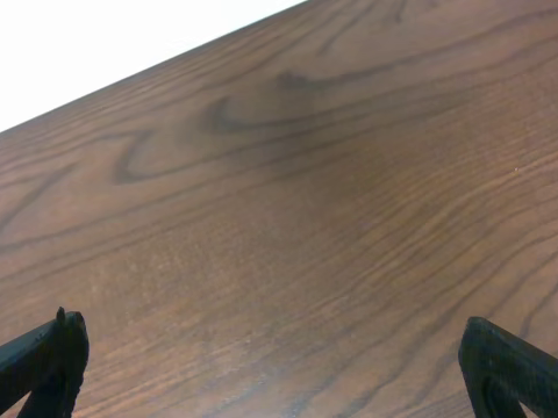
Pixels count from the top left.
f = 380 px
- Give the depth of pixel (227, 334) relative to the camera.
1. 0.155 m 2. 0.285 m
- 2. 0.285 m
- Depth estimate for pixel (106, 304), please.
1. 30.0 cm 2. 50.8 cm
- 1. 30.0 cm
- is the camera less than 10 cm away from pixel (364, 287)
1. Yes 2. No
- 2. No
